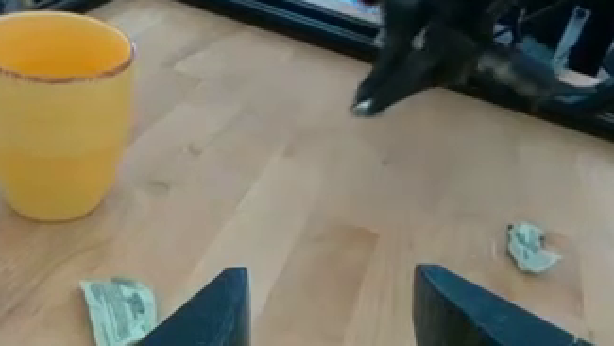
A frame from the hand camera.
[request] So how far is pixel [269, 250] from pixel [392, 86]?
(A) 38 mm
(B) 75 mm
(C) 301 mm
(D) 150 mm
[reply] D
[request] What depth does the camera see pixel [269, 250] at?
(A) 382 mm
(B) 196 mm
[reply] A
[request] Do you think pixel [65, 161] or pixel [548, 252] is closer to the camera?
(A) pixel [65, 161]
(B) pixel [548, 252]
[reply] A
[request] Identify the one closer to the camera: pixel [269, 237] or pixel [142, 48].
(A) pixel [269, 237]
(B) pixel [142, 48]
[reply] A
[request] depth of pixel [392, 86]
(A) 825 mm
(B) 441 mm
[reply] B
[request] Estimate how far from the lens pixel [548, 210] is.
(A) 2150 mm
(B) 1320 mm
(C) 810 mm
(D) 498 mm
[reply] D
